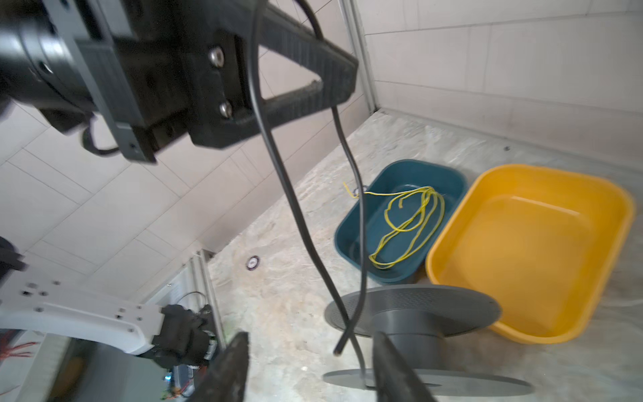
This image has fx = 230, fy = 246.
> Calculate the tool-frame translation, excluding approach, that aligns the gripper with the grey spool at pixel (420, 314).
Move the gripper 0.122 m to the right and 0.111 m down.
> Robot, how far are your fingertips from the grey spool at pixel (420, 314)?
That's about 0.198 m.
